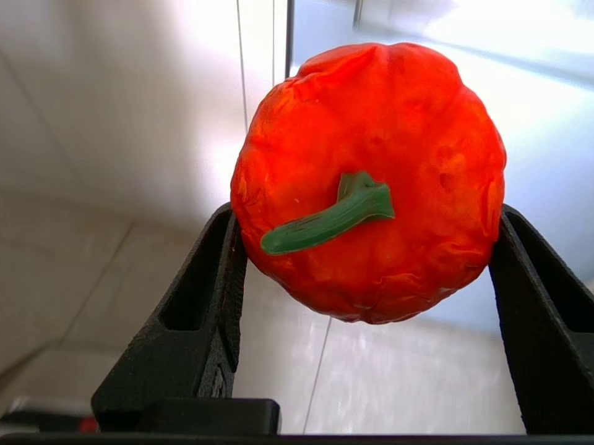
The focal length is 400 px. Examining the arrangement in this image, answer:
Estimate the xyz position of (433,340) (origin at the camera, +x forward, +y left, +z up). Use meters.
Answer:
(0.979, -0.347, -0.300)

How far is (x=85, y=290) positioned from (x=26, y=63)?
0.543 metres

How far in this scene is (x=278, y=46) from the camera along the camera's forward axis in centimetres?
59.8

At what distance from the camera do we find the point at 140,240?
1127 millimetres

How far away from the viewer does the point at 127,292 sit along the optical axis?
1.043 metres

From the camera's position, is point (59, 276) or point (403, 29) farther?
point (59, 276)

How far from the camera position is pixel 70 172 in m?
1.054

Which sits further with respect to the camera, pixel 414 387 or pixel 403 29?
pixel 414 387

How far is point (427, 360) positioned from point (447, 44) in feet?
2.491

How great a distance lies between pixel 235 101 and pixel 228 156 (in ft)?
0.495

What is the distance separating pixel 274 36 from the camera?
0.587 meters

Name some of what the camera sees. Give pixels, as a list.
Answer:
- red pepper (369,178)

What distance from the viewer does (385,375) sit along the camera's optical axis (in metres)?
0.937

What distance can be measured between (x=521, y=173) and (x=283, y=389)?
27.34 inches

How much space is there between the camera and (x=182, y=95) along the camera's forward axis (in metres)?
0.727

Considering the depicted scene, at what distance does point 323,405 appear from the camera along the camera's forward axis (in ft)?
2.977

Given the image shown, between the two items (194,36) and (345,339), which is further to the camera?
(345,339)

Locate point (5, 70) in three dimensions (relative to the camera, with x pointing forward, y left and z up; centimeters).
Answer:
(80.1, 54.7, 28.8)
